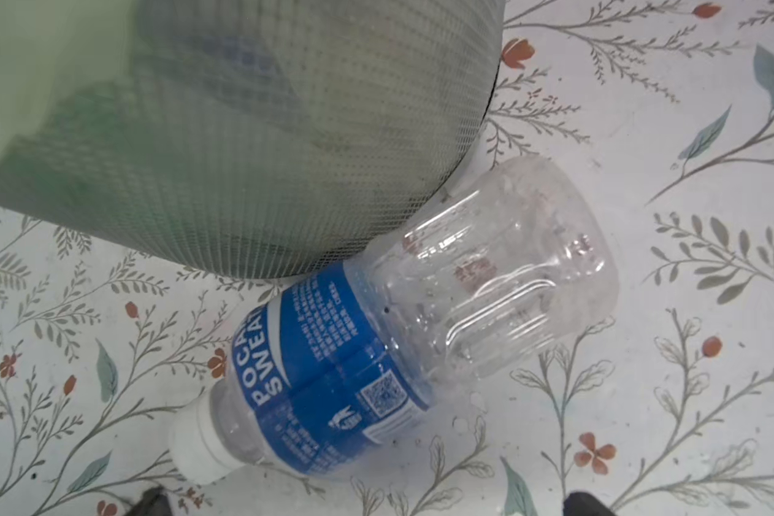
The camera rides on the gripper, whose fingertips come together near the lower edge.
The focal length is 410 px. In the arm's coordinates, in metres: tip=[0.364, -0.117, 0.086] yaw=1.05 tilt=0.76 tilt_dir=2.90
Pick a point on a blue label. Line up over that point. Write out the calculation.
Blue label: pixel (332, 399)
Where the gripper would land: (429, 463)
Error right in the picture ≈ -0.020 m
Error up in the picture ≈ 0.024 m
Picture right, in the arm's axes = (cos(yaw), sin(yaw)) = (cos(1.05), sin(1.05)) = (0.498, 0.867)
Picture up, in the arm's axes = (-sin(yaw), cos(yaw)) = (-0.867, 0.498)
Move = error right · picture right + error up · picture up = -0.020 · (0.498, 0.867) + 0.024 · (-0.867, 0.498) = (-0.031, -0.005) m
Target = tip + move = (0.364, -0.117) + (-0.031, -0.005) = (0.333, -0.122) m
Distance to move = √((-0.031)² + (-0.005)²) = 0.031 m
Lined up before the move (within 0.02 m)? 0.031 ≥ 0.02, so no
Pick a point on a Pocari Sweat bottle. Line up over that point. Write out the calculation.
Pocari Sweat bottle: pixel (492, 277)
Where the gripper would land: (429, 463)
Error right in the picture ≈ 0.030 m
Error up in the picture ≈ 0.072 m
Picture right, in the arm's axes = (cos(yaw), sin(yaw)) = (cos(1.05), sin(1.05)) = (0.498, 0.867)
Picture up, in the arm's axes = (-sin(yaw), cos(yaw)) = (-0.867, 0.498)
Move = error right · picture right + error up · picture up = 0.030 · (0.498, 0.867) + 0.072 · (-0.867, 0.498) = (-0.047, 0.062) m
Target = tip + move = (0.364, -0.117) + (-0.047, 0.062) = (0.317, -0.055) m
Distance to move = √((-0.047)² + 0.062²) = 0.078 m
Lined up before the move (within 0.02 m)? 0.078 ≥ 0.02, so no
